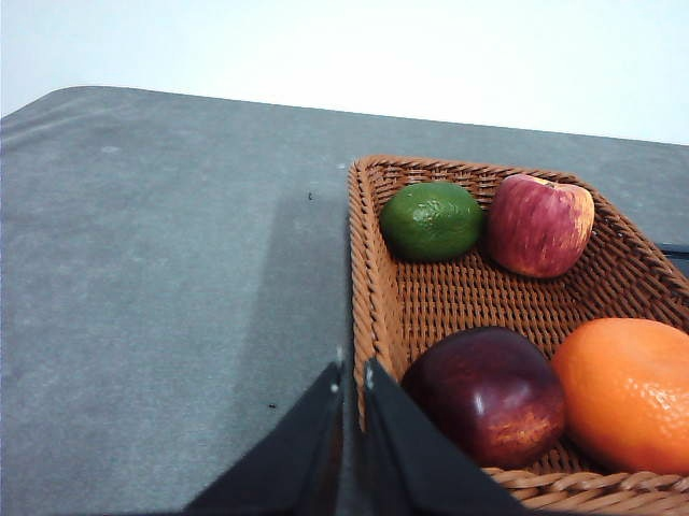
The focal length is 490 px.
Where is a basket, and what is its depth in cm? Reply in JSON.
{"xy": [407, 305], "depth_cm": 32.1}
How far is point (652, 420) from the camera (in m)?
0.197
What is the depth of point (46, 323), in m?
0.290
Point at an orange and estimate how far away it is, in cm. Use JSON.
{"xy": [620, 368], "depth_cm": 21.2}
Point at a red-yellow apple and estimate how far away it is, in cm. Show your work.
Position in the image: (539, 217)
Edge pixels: (528, 276), (548, 181)
Size in pixels = sqrt((548 - 528)^2 + (276 - 181)^2) = 97 px
Physical size: about 6.7 cm
Depth = focal length * physical size / size in pixels = 490 * 6.7 / 97 = 33.8 cm
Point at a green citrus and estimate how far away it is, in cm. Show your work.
Position in the image: (432, 220)
Edge pixels: (431, 182), (431, 260)
Size in pixels = 260 - 182 = 78 px
Physical size: about 5.7 cm
Depth = focal length * physical size / size in pixels = 490 * 5.7 / 78 = 35.8 cm
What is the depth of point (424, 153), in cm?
60.5
